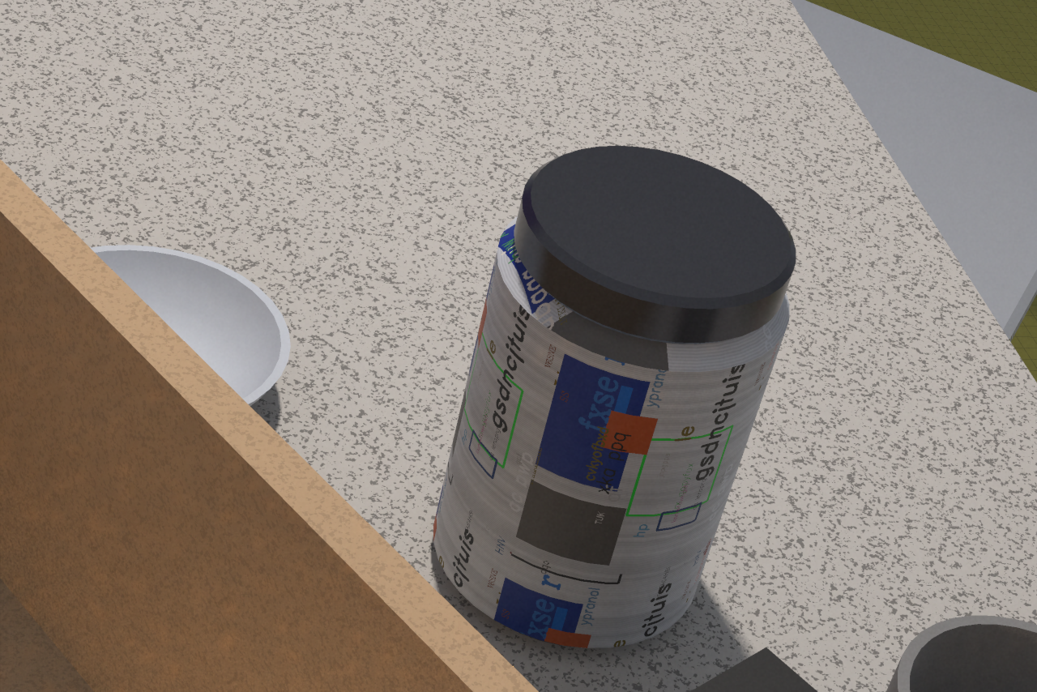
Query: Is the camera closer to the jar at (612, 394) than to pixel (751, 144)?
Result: yes
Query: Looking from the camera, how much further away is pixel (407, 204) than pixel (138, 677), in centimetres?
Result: Pixel (407, 204) is 24.9 cm farther back.
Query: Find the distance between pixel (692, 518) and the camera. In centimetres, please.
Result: Looks like 55.8 cm.
